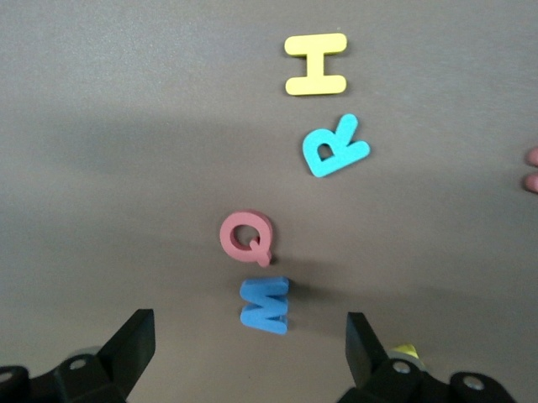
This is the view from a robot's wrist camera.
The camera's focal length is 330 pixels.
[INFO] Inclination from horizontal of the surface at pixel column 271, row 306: 2 degrees
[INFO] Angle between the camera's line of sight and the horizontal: 74 degrees
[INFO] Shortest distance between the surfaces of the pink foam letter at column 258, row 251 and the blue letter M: 1.0 cm
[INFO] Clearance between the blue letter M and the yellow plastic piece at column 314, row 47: 10.9 cm
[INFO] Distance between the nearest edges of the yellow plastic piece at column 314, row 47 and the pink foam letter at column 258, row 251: 6.8 cm
